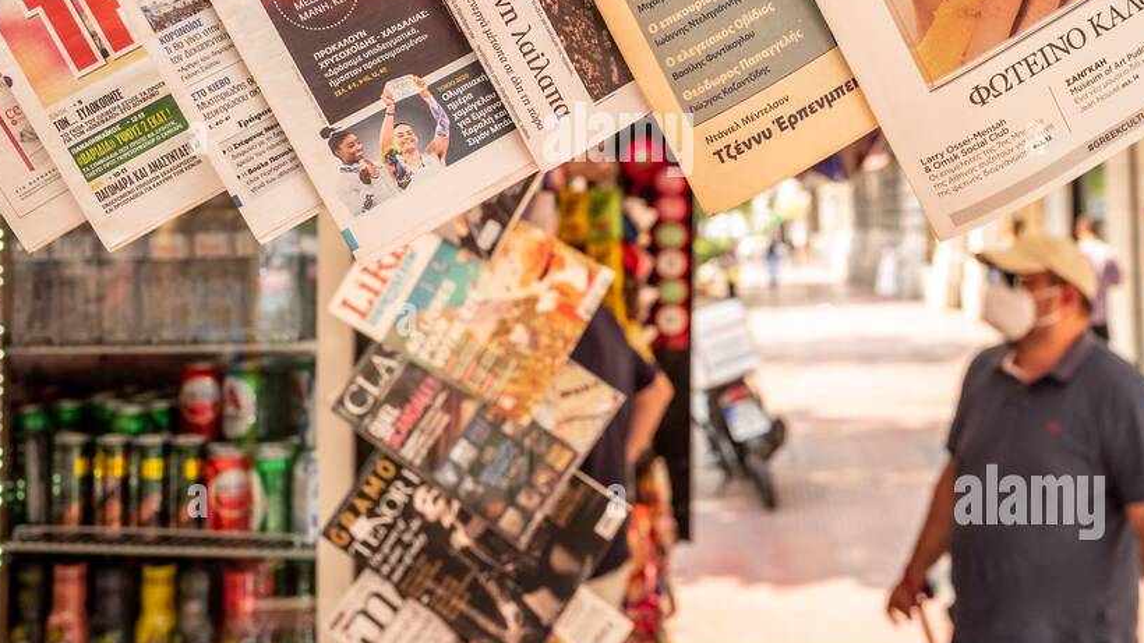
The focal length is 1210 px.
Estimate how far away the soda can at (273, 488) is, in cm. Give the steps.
Edge pixels: (274, 442), (269, 534)
Actual span ≈ 22.4 cm
Span in the image = sqrt((274 - 269)^2 + (534 - 442)^2) = 92 px
Depth = focal length * actual span / span in the image = 1210 * 22.4 / 92 = 294.6 cm
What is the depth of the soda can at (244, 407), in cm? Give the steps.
Edge pixels: (244, 363), (244, 442)
Actual span ≈ 20.1 cm
Span in the image = 442 - 363 = 79 px
Depth = focal length * actual span / span in the image = 1210 * 20.1 / 79 = 307.9 cm
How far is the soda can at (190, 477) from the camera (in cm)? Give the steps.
Edge pixels: (187, 435), (189, 529)
Actual span ≈ 22.9 cm
Span in the image = sqrt((189 - 187)^2 + (529 - 435)^2) = 94 px
Depth = focal length * actual span / span in the image = 1210 * 22.9 / 94 = 294.8 cm
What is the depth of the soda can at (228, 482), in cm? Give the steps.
Edge pixels: (227, 443), (230, 532)
Actual span ≈ 21.7 cm
Span in the image = sqrt((230 - 227)^2 + (532 - 443)^2) = 89 px
Depth = focal length * actual span / span in the image = 1210 * 21.7 / 89 = 295.0 cm
